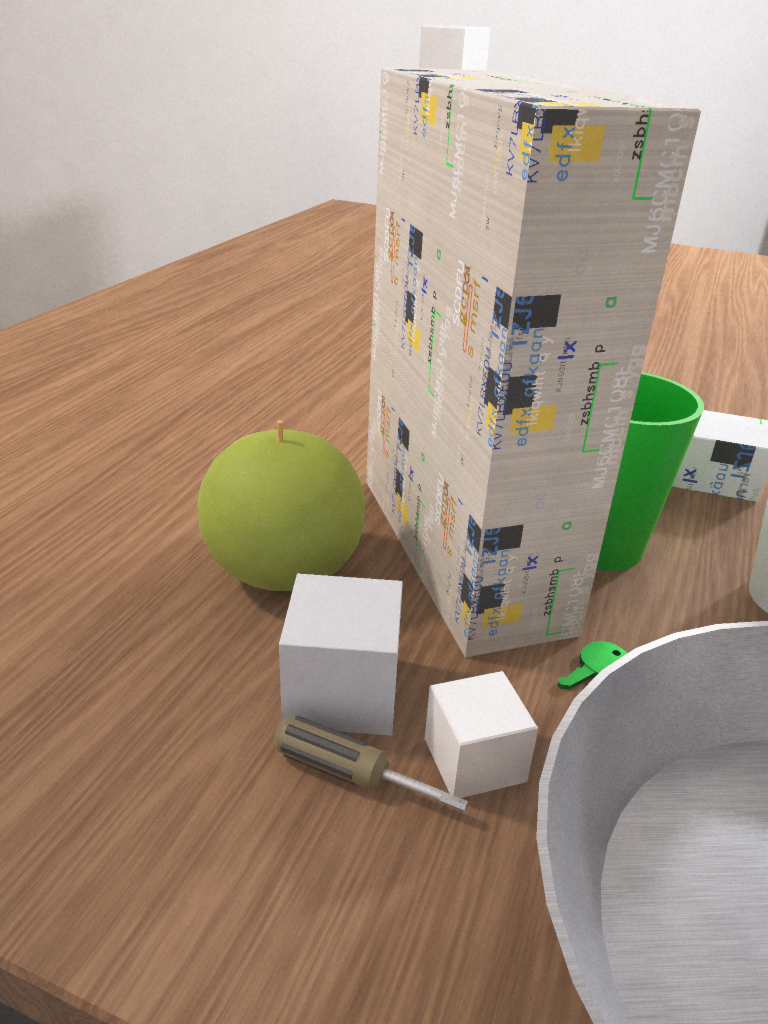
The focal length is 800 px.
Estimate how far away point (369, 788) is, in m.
0.299
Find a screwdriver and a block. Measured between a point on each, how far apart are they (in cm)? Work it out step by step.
Screwdriver: pixel (347, 758), depth ≈ 30.0 cm
Block: pixel (479, 734), depth ≈ 29.0 cm
Difference across the image ≈ 5.0 cm
Depth difference = 30.0 − 29.0 = 1.0 cm
Total distance = √(difference across the image² + depth difference²) = √(5.0² + 1.0²) = 5.1 cm
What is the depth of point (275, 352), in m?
0.684
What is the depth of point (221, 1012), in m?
0.236
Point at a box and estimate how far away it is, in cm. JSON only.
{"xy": [512, 332], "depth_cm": 28.6}
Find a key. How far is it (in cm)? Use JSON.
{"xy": [592, 663], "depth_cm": 36.5}
